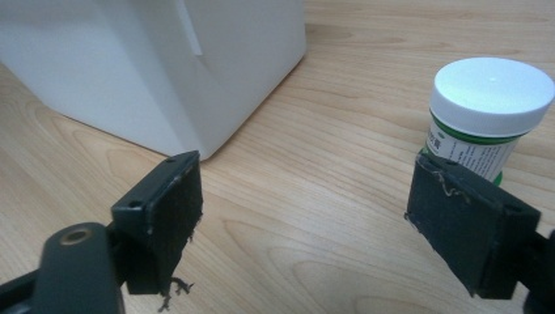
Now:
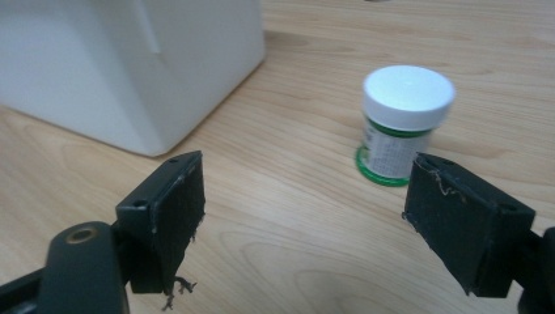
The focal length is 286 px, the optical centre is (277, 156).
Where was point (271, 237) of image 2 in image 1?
[324, 254]
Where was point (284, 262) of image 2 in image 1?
[340, 284]
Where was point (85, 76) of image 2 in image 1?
[128, 82]
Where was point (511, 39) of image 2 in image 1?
out of view
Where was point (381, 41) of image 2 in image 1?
[435, 29]
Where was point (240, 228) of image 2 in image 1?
[288, 243]
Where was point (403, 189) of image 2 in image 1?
hidden
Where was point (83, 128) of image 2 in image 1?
[126, 133]
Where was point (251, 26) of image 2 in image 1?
[293, 21]
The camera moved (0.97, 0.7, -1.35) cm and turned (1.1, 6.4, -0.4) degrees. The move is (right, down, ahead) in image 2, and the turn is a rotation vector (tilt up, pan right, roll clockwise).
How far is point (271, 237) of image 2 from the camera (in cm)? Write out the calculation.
Match in image 1: (324, 254)
Lens distortion: small
Corrected for the turn = (324, 254) rotated by (-1.1, -6.4, 0.4) degrees = (291, 259)
Shift in y = 259 − 237 = 22 px
Pixels from centre = 259 − 156 = 103 px
Depth = (focal length × move down − pixels from centre × move ahead) / shift = (286 × 0.7 − 103 × (-1.35)) / 22 = (200.2 − (-139.05)) / 22 = 339.25 / 22 = 15.4 cm
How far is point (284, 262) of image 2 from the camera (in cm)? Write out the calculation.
Match in image 1: (340, 284)
Lens distortion: small
Corrected for the turn = (340, 284) rotated by (-1.1, -6.4, 0.4) degrees = (307, 289)
Shift in y = 289 − 262 = 27 px
Pixels from centre = 289 − 156 = 133 px
Depth = (focal length × move down − pixels from centre × move ahead) / shift = (286 × 0.7 − 133 × (-1.35)) / 27 = (200.2 − (-179.55)) / 27 = 379.75 / 27 = 14.1 cm
